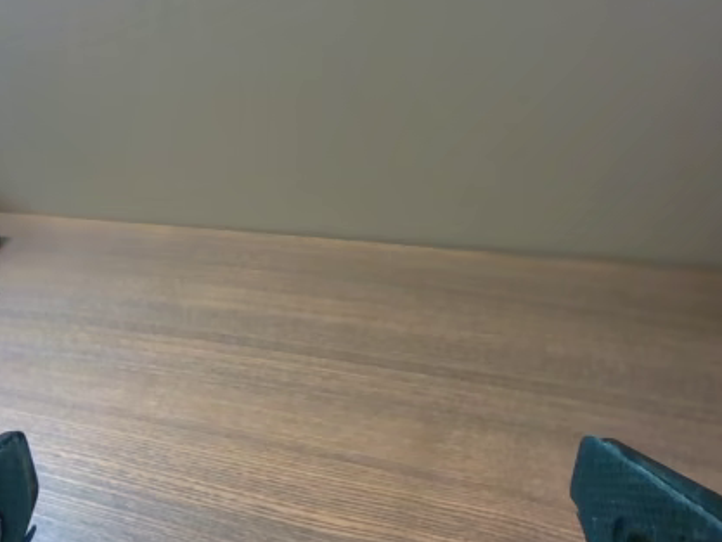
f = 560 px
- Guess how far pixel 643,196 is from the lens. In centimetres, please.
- 57.3 centimetres
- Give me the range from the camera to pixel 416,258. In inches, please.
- 23.9 inches
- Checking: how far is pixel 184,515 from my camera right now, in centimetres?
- 30.9 centimetres
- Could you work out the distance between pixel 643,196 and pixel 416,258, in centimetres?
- 23.0 centimetres
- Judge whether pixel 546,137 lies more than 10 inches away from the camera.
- yes
